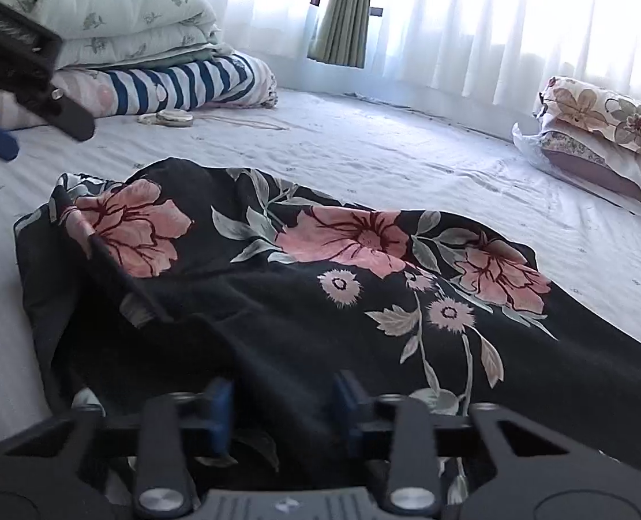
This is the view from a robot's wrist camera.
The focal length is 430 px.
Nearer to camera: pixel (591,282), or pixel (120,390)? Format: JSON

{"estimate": "pixel (120,390)"}

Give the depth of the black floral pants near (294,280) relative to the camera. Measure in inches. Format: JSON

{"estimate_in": 8.4}

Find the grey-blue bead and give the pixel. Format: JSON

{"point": null}

